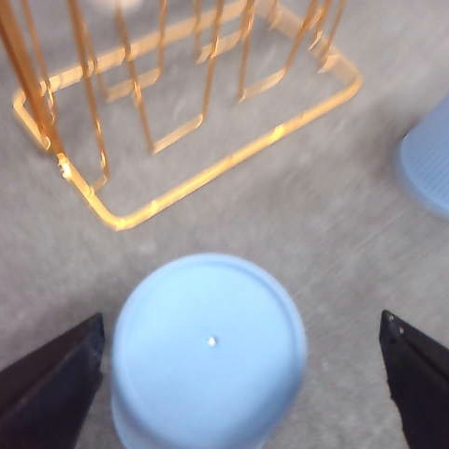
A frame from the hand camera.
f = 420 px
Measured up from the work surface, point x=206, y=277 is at 11 centimetres.
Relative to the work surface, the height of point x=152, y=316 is 11 centimetres.
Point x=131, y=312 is 11 centimetres above the work surface.
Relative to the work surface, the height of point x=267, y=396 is 11 centimetres.
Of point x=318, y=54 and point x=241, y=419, point x=241, y=419 is higher.
